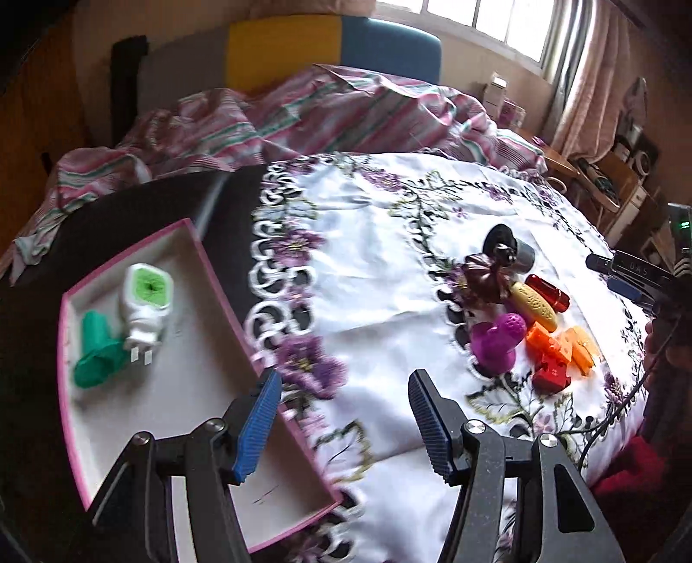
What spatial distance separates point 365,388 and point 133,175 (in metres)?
0.597

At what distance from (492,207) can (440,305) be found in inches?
10.41

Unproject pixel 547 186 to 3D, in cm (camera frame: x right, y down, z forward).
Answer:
(54.8, -31.2, 50.6)

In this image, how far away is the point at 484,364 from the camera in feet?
0.712

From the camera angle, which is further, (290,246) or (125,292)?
(290,246)

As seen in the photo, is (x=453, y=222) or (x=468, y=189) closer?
(x=453, y=222)

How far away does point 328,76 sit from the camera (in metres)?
0.529

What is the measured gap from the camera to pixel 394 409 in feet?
0.610

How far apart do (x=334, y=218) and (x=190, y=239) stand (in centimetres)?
16.9

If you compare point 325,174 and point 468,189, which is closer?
point 325,174

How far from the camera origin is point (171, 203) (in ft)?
1.070

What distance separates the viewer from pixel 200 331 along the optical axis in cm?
20.5

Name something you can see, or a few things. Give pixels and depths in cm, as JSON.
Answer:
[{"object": "pink-rimmed white tray", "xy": [203, 264], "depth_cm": 21.3}, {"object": "round dark table", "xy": [130, 217], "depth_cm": 30.8}]

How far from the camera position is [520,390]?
0.664 feet

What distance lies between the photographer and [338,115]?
0.508 metres

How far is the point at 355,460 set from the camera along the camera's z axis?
0.530 ft

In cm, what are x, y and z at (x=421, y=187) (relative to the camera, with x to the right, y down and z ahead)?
(12.5, -18.6, 38.6)

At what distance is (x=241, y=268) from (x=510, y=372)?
287 mm
